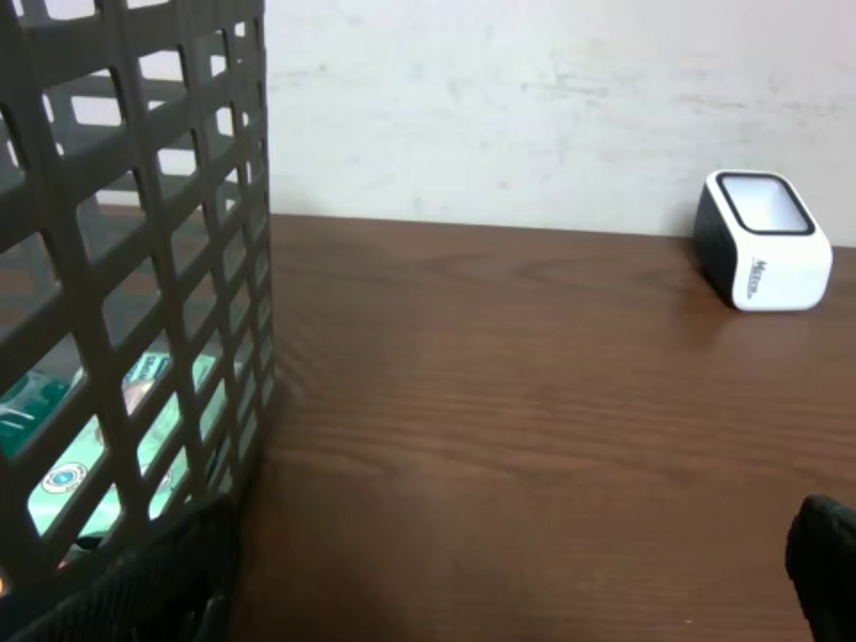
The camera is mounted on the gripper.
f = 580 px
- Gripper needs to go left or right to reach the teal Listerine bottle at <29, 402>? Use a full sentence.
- Relative to the gripper, the teal Listerine bottle at <29, 402> is on the left.
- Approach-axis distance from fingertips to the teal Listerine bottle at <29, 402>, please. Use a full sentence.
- Along the tool axis, the teal Listerine bottle at <29, 402> sits beyond the tool tip by 0.148 m.
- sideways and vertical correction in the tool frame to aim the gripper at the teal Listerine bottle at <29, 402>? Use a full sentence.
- In gripper coordinates, pointing the fingers straight at the teal Listerine bottle at <29, 402> calls for a shift of 0.219 m to the left and 0.076 m down.
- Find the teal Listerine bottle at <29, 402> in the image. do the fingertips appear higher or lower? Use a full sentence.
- In the image, the fingertips appear lower than the teal Listerine bottle at <29, 402>.
